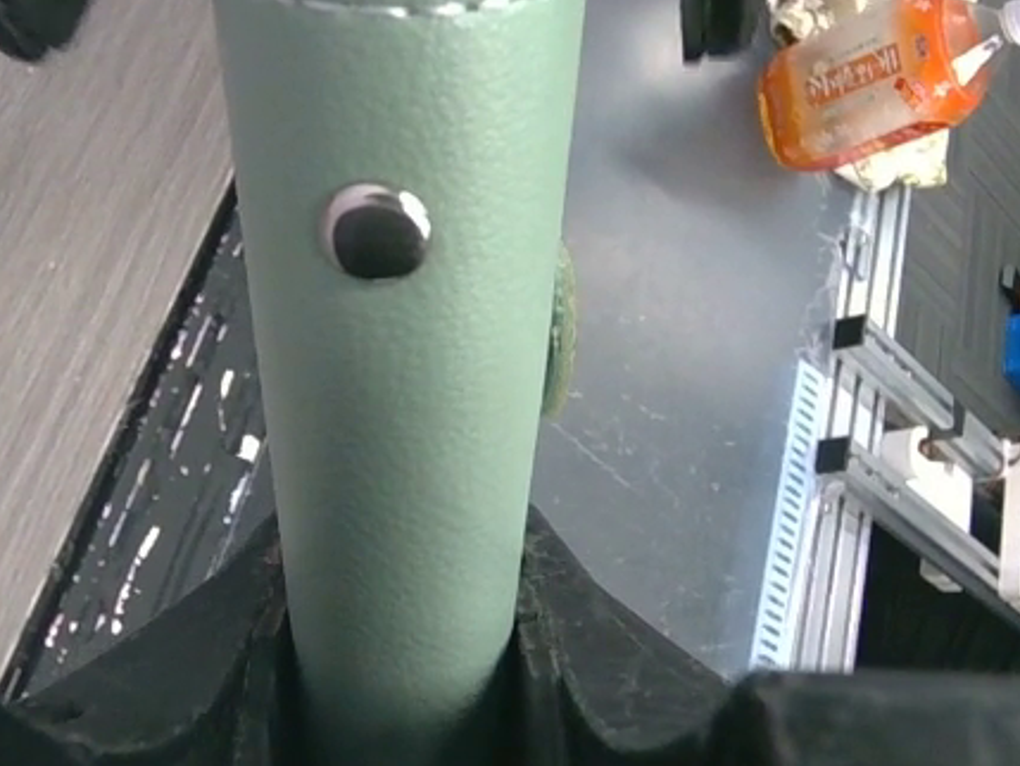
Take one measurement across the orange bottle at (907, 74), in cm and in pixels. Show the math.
Actual span: about 10.0 cm
Edge pixels: (882, 3), (927, 131)
Span in pixels = sqrt((927 - 882)^2 + (131 - 3)^2) = 136 px
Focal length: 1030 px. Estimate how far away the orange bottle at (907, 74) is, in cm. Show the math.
Depth = focal length * actual span / span in pixels = 1030 * 10.0 / 136 = 75.7 cm
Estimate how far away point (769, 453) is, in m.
0.773
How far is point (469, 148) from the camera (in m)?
0.065
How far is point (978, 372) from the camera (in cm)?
313.5
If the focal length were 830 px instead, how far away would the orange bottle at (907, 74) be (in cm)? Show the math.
Depth = focal length * actual span / span in pixels = 830 * 10.0 / 136 = 61.0 cm
